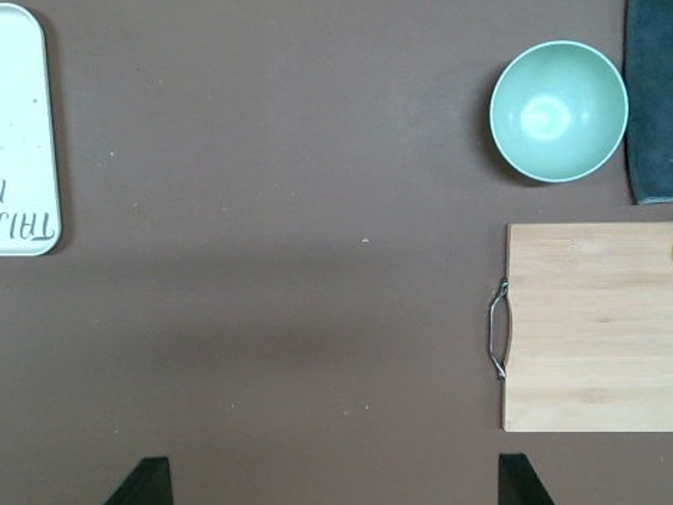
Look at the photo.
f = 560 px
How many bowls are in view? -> One bowl.
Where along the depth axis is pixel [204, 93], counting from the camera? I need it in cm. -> 60.3 cm
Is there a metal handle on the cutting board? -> Yes, there is.
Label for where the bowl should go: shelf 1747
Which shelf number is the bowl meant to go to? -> Shelf 1747.
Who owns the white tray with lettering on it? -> The photo can't tell me that.
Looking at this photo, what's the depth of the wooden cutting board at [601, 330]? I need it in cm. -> 58.9 cm
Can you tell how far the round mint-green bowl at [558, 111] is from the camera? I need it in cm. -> 56.0 cm
